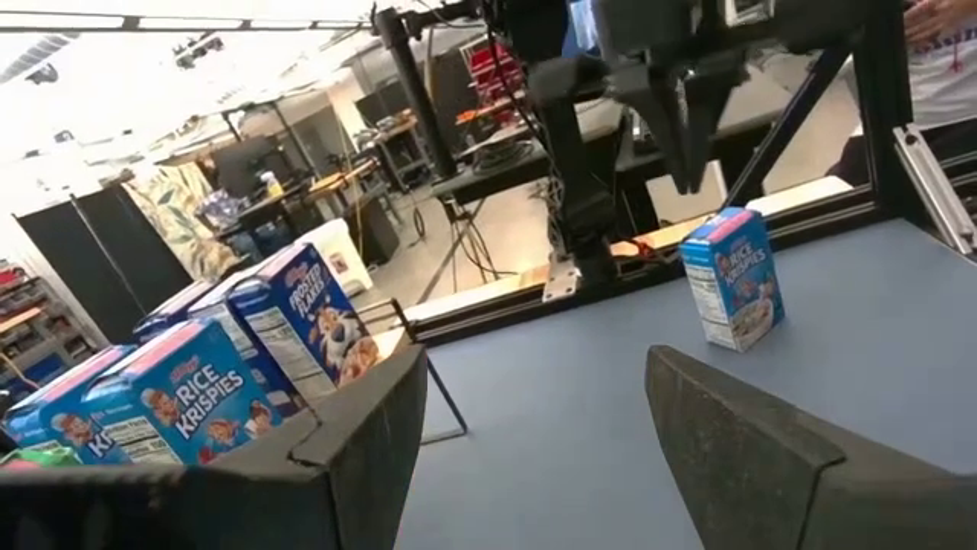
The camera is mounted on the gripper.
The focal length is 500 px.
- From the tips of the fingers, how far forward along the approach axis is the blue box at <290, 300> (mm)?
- 258 mm
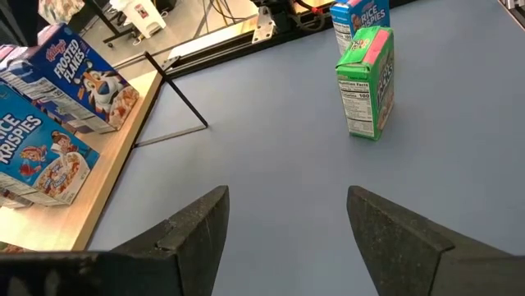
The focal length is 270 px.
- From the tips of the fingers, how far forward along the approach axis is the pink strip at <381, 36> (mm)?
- 220 mm
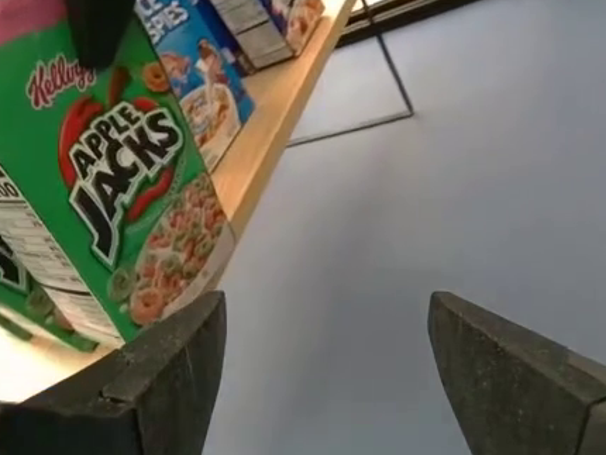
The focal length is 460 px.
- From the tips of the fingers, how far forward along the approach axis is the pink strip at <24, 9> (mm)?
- 52 mm
